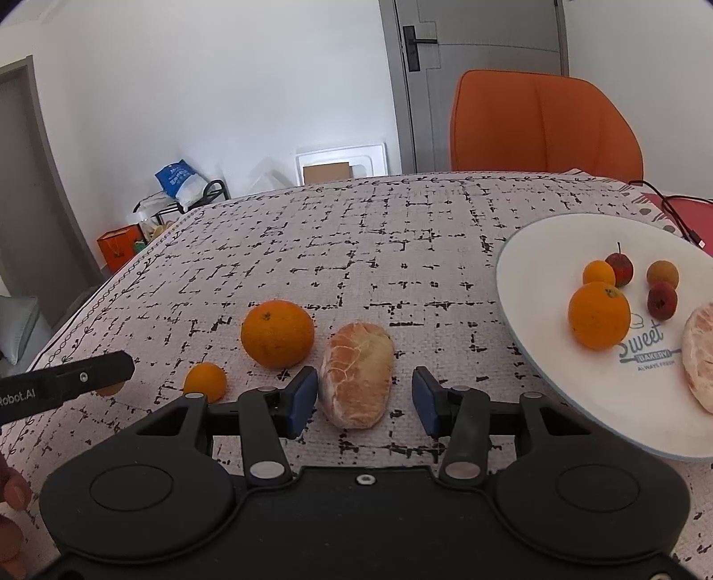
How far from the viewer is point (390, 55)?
122.5 cm

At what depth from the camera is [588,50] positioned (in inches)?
34.10

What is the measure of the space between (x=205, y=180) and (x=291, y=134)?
62.1 cm

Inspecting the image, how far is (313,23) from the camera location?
1167mm

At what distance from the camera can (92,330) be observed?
0.245m

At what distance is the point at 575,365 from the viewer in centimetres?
15.0

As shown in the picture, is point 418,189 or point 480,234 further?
point 418,189

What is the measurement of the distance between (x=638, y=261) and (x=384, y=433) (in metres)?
0.219

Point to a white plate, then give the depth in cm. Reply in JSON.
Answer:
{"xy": [534, 267], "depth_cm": 19.0}

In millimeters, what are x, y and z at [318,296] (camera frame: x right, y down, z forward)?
(-34, 1, 236)

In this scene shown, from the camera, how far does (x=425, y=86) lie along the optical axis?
4.272ft

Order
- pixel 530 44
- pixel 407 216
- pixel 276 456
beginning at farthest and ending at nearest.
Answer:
pixel 530 44 > pixel 407 216 > pixel 276 456

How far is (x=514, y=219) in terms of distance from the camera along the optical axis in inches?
11.32

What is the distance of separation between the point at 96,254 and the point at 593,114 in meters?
3.031

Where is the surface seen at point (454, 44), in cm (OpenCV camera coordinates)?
(39.4, -113.1, 115.4)

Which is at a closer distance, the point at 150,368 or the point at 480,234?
the point at 150,368

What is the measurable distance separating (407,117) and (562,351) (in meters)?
1.524

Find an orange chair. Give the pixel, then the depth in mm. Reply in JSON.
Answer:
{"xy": [543, 130], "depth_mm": 586}

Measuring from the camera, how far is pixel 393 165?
157.7cm
